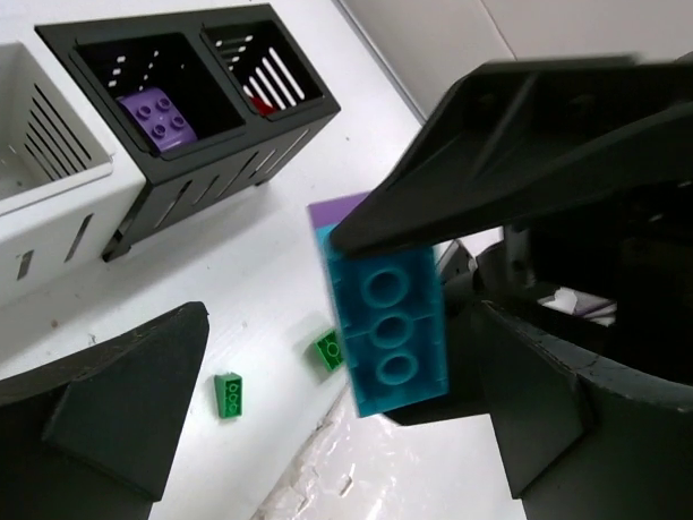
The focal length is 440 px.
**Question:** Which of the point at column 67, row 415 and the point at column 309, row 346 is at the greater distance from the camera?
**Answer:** point at column 309, row 346

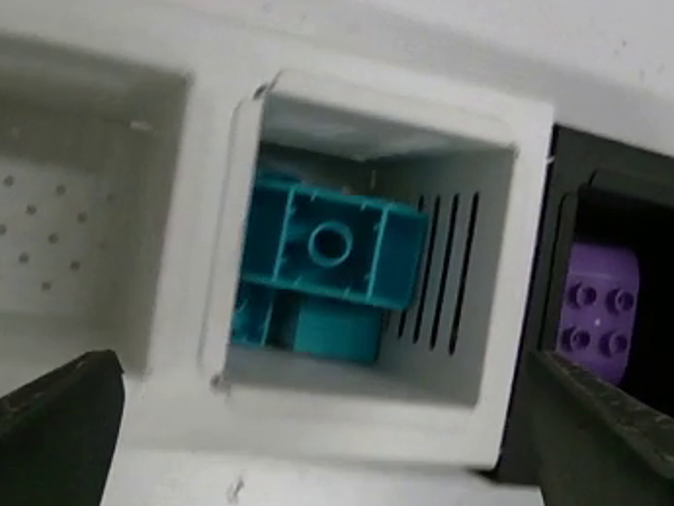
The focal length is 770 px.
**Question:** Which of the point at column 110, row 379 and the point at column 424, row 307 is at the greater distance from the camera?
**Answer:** point at column 424, row 307

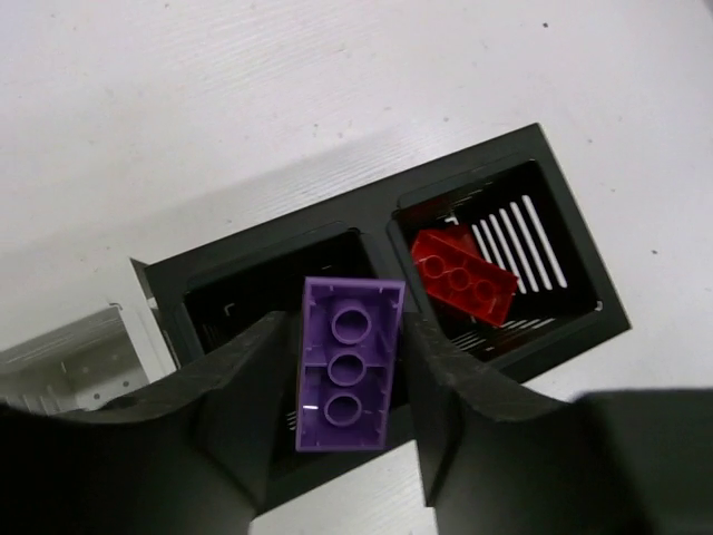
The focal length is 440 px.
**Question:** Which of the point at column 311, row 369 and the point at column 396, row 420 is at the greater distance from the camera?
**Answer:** point at column 396, row 420

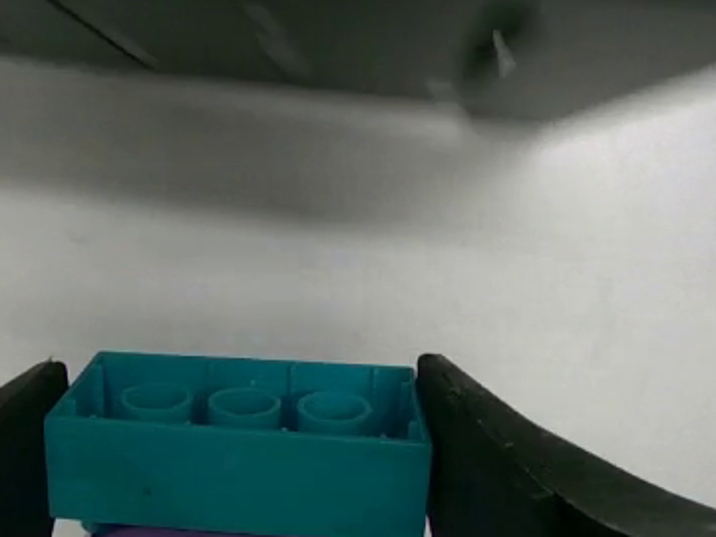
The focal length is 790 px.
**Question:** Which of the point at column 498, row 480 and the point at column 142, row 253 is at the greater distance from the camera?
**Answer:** point at column 142, row 253

